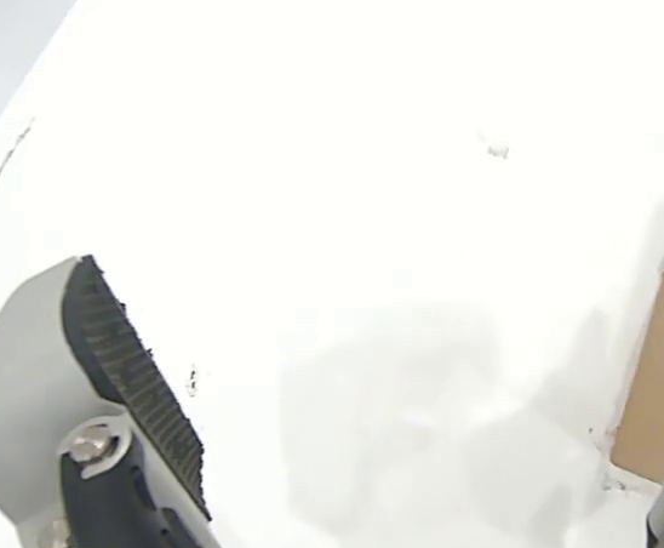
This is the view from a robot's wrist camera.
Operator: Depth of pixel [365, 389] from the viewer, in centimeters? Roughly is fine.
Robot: Depth: 23 centimeters.
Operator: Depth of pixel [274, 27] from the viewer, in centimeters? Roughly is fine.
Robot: Depth: 30 centimeters.
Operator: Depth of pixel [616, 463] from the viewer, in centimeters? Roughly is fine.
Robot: Depth: 20 centimeters.
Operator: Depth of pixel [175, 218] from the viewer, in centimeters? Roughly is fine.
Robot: Depth: 27 centimeters.
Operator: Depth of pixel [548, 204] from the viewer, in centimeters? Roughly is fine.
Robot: Depth: 24 centimeters.
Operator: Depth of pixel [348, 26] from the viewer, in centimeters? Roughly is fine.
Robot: Depth: 29 centimeters.
